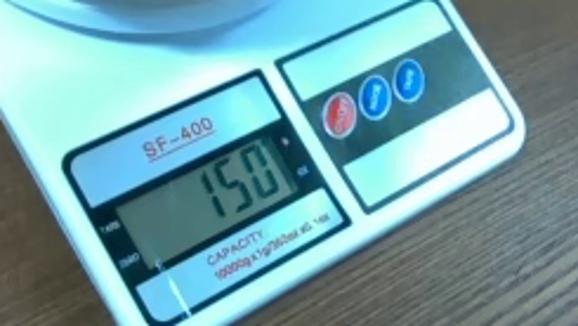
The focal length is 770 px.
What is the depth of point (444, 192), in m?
0.244
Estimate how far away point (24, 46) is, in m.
0.221
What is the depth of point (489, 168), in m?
0.252
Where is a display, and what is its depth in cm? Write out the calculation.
Location: (230, 190)
Edge pixels: (133, 239), (282, 162)
Apparent size = √((282 − 133)² + (239 − 162)²) = 168 px
Real size ≈ 5.0 cm
Distance = focal length × real size ÷ apparent size = 770 × 5.0 ÷ 168 = 22.9 cm
